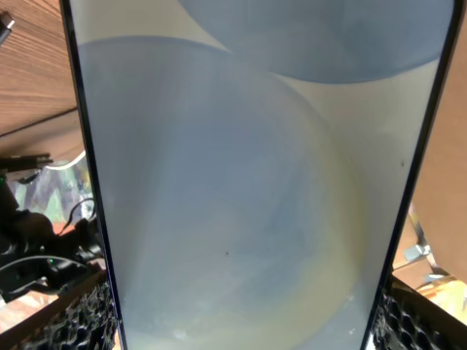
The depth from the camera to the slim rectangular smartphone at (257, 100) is 3 in.
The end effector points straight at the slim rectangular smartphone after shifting 0 in right and 2 in up.
